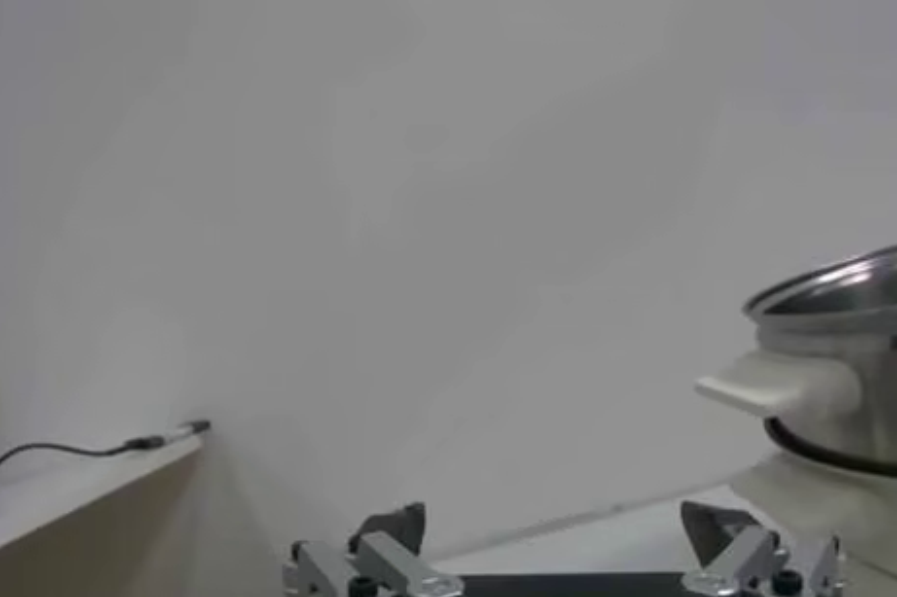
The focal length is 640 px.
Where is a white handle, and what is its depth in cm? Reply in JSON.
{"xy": [781, 386], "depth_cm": 28.7}
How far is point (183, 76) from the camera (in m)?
0.641
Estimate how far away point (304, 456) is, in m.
0.702
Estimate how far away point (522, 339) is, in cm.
67.7
